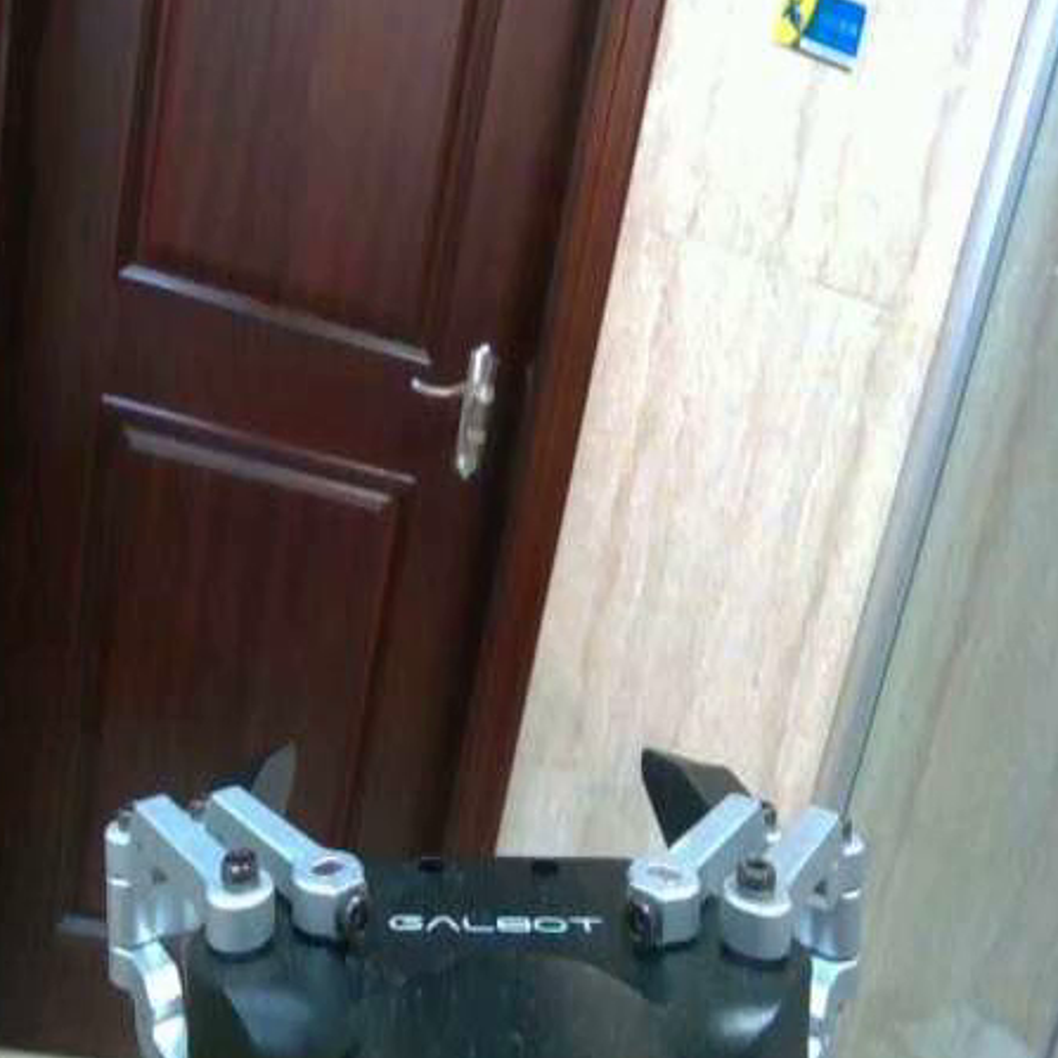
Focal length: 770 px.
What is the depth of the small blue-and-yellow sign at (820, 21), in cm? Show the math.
Physical size ≈ 11.7 cm
Edge pixels: (782, 7), (859, 36)
Size in the image = sqrt((859 - 782)^2 + (36 - 7)^2) = 82 px
Depth = focal length * physical size / size in the image = 770 * 11.7 / 82 = 109.9 cm
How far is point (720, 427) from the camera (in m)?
1.121
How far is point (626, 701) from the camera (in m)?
1.176
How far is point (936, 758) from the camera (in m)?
1.078
